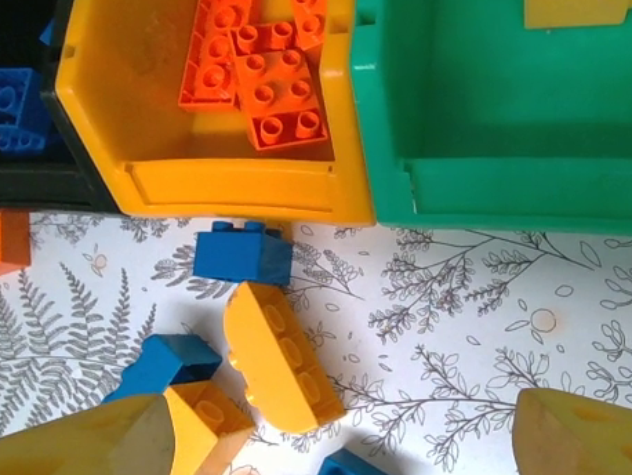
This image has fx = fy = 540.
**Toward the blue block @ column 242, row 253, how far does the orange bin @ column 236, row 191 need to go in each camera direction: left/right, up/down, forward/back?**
0.2 centimetres to the right, 2.5 centimetres down and 0.2 centimetres forward

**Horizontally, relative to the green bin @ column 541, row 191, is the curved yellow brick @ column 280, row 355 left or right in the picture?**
left

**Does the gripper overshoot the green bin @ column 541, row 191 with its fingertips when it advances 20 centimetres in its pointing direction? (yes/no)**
yes

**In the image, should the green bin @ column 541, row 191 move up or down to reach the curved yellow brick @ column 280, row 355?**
down

